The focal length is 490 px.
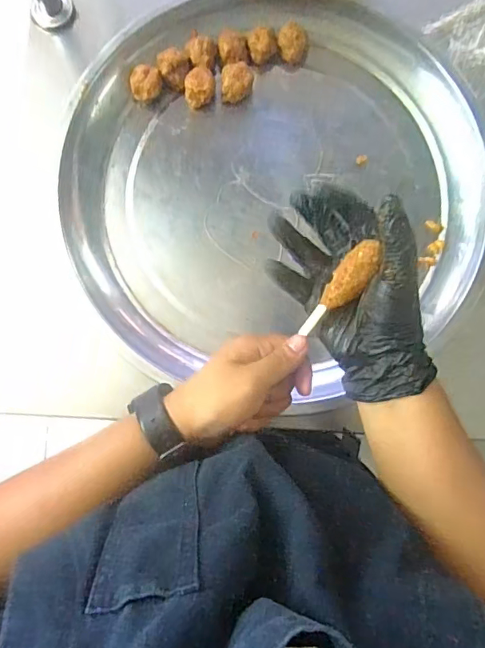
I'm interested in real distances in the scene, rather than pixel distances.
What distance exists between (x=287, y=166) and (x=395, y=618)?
19.00 inches

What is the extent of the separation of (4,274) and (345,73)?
1.34 metres

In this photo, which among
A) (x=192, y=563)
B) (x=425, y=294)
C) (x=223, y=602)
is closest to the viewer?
(x=223, y=602)

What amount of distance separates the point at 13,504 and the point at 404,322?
0.31m

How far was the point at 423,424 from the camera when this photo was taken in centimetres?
35.5

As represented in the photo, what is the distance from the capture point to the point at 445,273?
0.55 metres

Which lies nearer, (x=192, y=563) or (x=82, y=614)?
(x=82, y=614)

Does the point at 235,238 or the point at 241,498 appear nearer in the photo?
the point at 241,498

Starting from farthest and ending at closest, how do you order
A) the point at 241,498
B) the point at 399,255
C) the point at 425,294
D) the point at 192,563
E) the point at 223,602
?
the point at 425,294 → the point at 399,255 → the point at 241,498 → the point at 192,563 → the point at 223,602

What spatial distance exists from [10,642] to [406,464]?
27.0 centimetres

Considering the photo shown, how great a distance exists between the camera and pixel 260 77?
1.977ft

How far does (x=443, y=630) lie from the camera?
8.66 inches

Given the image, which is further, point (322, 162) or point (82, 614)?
point (322, 162)

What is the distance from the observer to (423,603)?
0.24m

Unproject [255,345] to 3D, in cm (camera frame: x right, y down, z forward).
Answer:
(1.0, 1.7, 37.9)

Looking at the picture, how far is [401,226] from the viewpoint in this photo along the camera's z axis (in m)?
0.33

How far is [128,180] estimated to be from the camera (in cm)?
57.1

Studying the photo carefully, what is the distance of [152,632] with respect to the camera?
202mm

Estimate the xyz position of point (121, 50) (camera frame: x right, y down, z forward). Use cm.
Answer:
(-13.8, -30.9, 56.8)

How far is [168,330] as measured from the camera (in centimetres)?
54.9

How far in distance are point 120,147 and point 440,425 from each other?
0.46 meters

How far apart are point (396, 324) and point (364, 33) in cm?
41.4

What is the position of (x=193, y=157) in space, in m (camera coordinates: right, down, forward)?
(-0.057, -0.195, 0.583)
